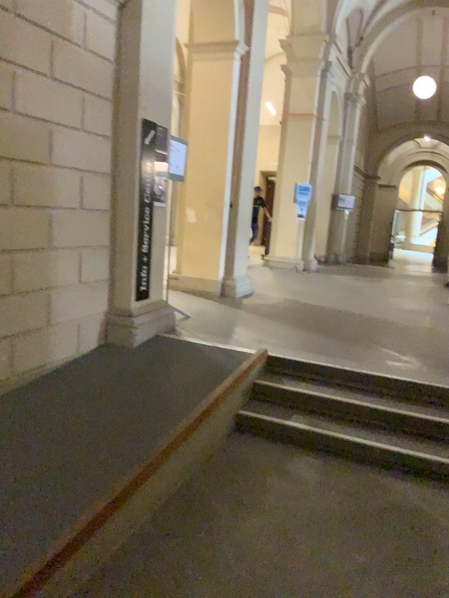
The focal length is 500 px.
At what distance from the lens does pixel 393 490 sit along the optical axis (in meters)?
2.92

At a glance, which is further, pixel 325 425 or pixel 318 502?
pixel 325 425

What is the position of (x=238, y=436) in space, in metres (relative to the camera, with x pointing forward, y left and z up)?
(3.49, -0.09, -0.98)

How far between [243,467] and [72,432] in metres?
1.04

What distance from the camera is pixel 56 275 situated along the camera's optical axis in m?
3.56

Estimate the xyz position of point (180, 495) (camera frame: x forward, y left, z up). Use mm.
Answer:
(2711, 247, -1078)

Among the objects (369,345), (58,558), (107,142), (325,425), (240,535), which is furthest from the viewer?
(369,345)

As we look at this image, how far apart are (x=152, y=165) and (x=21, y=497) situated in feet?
9.40

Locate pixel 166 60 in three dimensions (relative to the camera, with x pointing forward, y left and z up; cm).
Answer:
(411, 49, 195)

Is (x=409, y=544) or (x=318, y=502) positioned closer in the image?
(x=409, y=544)

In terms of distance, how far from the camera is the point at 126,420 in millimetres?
2969

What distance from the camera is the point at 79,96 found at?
3.54 m

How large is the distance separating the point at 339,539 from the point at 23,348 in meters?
2.29

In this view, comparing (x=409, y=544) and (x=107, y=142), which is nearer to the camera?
(x=409, y=544)

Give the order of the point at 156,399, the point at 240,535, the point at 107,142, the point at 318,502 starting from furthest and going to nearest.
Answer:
the point at 107,142 → the point at 156,399 → the point at 318,502 → the point at 240,535

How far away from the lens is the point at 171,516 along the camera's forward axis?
252cm

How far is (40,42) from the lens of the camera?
3131 millimetres

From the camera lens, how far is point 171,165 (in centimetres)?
441

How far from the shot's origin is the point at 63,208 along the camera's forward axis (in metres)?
3.53

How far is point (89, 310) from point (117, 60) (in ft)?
6.52

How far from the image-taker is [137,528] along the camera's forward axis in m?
2.39

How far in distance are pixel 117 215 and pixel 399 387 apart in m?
2.64

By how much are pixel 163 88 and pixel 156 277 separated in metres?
1.63
